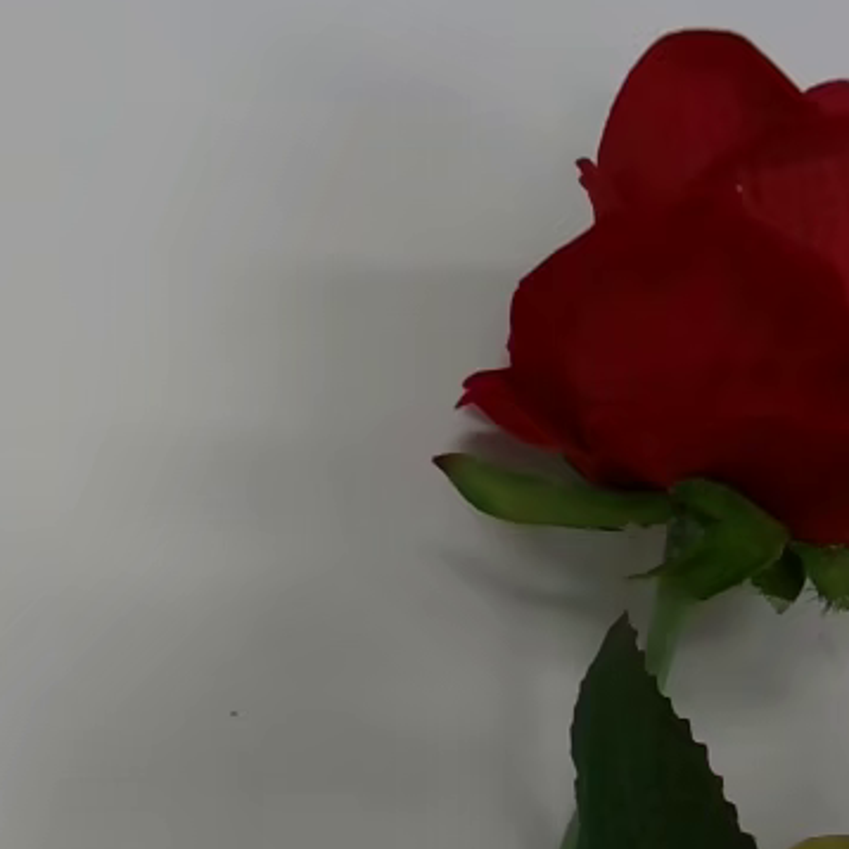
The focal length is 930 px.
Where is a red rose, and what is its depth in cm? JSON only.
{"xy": [733, 276], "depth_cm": 12.2}
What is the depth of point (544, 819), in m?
0.161
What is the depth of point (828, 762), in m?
0.171
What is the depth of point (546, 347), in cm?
14.5
